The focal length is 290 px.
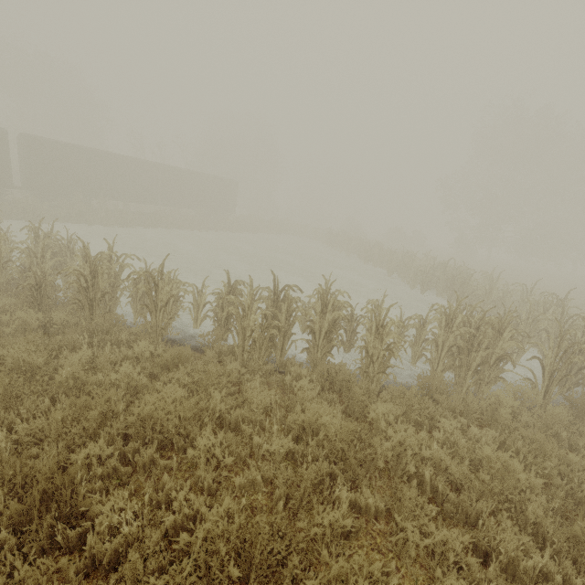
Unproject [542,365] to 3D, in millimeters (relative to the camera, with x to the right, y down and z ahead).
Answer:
(5185, 1507, 6066)

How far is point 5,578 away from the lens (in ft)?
7.75

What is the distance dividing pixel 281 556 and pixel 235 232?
104 feet

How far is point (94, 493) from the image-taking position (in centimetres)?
308

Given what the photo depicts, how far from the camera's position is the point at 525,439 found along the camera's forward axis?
14.8ft

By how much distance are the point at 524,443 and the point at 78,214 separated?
2715cm

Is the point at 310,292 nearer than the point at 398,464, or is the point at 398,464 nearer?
the point at 398,464

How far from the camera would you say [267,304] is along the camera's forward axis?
6.40m

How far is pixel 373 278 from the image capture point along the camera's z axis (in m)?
18.7

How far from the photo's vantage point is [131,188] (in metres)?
25.8

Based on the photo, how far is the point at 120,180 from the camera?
25.0 meters

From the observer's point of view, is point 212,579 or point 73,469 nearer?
point 212,579

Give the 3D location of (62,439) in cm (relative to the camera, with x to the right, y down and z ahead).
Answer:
(-271, 173, 345)

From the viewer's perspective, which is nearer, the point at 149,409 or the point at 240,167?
the point at 149,409

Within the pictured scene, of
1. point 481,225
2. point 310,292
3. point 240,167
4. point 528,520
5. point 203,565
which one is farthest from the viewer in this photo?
point 240,167

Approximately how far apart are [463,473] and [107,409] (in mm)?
4739

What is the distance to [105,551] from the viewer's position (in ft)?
8.26

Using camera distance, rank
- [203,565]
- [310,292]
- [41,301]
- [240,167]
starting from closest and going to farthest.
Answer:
1. [203,565]
2. [41,301]
3. [310,292]
4. [240,167]

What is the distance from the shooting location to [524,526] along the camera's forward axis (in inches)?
134

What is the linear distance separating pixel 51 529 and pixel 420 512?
145 inches
